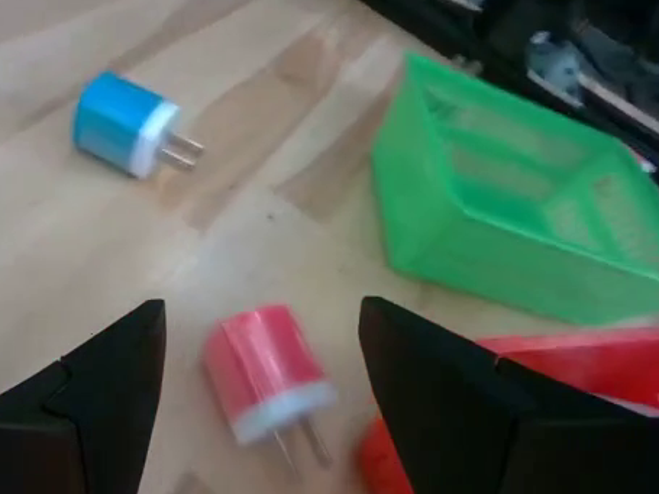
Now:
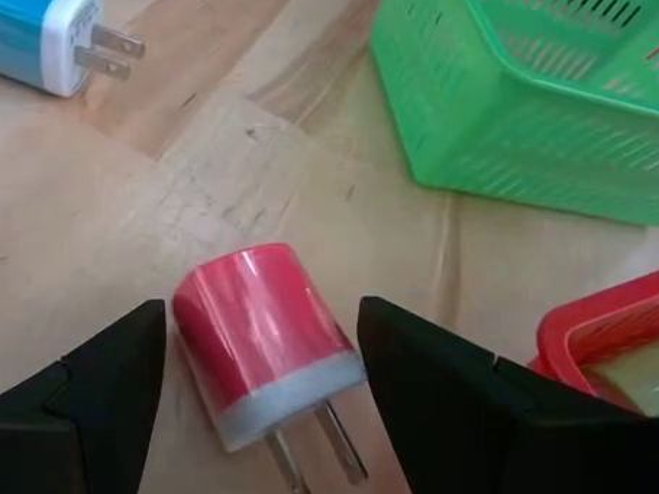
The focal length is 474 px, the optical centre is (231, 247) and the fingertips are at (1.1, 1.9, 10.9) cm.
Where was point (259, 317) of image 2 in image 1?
[265, 354]
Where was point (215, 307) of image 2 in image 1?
[236, 345]
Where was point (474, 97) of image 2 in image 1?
[436, 218]
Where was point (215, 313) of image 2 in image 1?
[236, 349]
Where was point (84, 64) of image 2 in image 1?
[159, 158]
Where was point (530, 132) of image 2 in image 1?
[477, 246]
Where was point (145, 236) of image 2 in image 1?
[188, 288]
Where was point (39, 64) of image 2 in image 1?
[130, 156]
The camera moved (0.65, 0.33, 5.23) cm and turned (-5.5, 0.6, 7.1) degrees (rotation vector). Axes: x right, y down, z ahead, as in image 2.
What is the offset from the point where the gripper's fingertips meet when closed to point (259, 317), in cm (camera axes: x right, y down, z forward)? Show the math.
Same point in image 1: (265, 354)
Lens distortion: small
Corrected for the turn = (265, 354) rotated by (5.5, -0.6, -7.1) degrees = (269, 303)
Shift in y = 303 - 317 = -14 px
Pixels from centre = 303 - 247 = 56 px
Depth = (focal length * move down - pixels from centre * move ahead) / shift = (474 * 0.33 - 56 * 5.23) / (-14) = (156.42 - 292.88) / (-14) = -136.46 / (-14) = 9.7 cm
Right of the camera = (x - centre x) * depth / focal length = (259 - 231) * 9.7 / 474 = 0.6 cm
Down from the camera = (y - centre y) * depth / focal length = (317 - 247) * 9.7 / 474 = 1.4 cm
Offset = (right, down, depth) - fingertips = (0.6, 1.4, 9.7) - (1.1, 1.9, 10.9) = (-0.5, -0.5, -1.2) cm
Is that point where the fingertips would close? yes
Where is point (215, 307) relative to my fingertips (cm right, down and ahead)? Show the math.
Same point in image 1: (236, 345)
Lens distortion: small
Corrected for the turn = (236, 345) rotated by (5.5, -0.6, -7.1) degrees = (240, 297)
Shift in x = 240 - 215 = 25 px
Pixels from centre = 240 - 231 = 9 px
Depth = (focal length * move right - pixels from centre * move ahead) / shift = (474 * 0.65 - 9 * 5.23) / 25 = (308.1 - 47.07) / 25 = 261.03 / 25 = 10.4 cm
Right of the camera = (x - centre x) * depth / focal length = (215 - 231) * 10.4 / 474 = -0.4 cm
Down from the camera = (y - centre y) * depth / focal length = (307 - 247) * 10.4 / 474 = 1.3 cm
Offset = (right, down, depth) - fingertips = (-0.4, 1.3, 10.4) - (1.1, 1.9, 10.9) = (-1.5, -0.6, -0.5) cm
Is that point where the fingertips would close? yes
